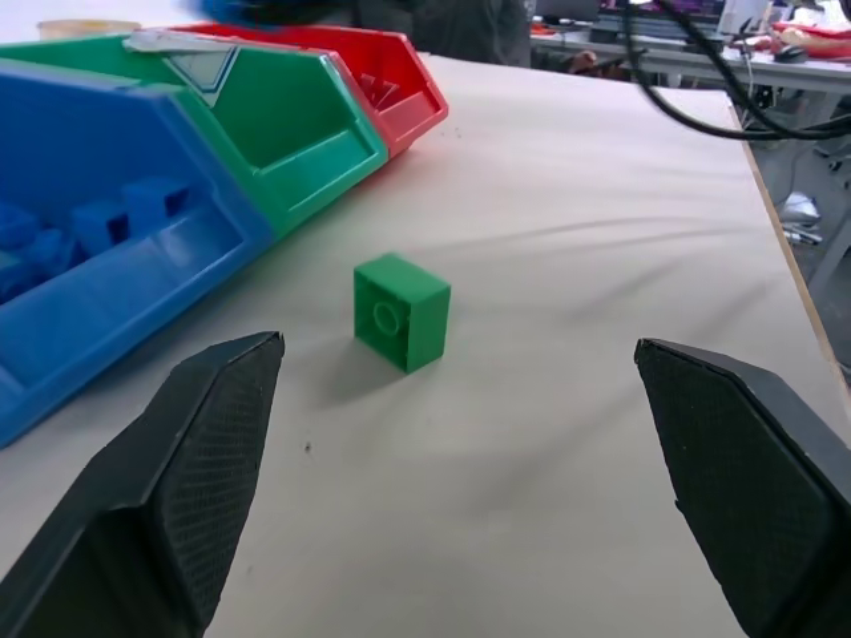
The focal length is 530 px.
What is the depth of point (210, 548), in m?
0.068
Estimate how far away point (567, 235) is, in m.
0.292
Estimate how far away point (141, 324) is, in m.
0.158
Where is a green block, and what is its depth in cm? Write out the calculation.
Location: (400, 313)
Edge pixels: (402, 258), (402, 370)
Size in the image = 370 - 258 = 112 px
Physical size ≈ 4.1 cm
Distance from the camera = focal length × physical size / size in the image = 530 × 4.1 / 112 = 19.4 cm
